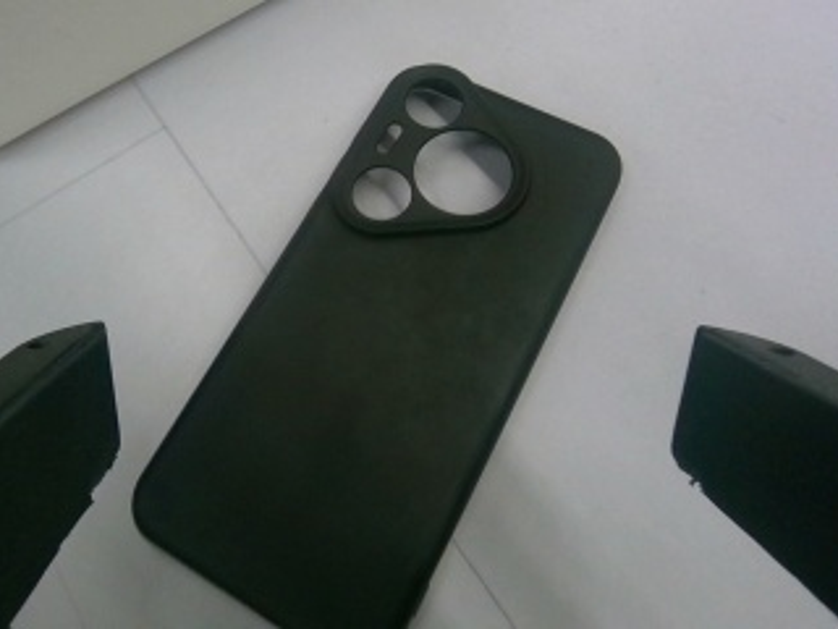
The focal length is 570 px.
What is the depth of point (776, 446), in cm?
7.5
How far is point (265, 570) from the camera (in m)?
0.141
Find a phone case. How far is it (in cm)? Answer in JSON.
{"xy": [310, 475], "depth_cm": 14.7}
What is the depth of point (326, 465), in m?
0.147
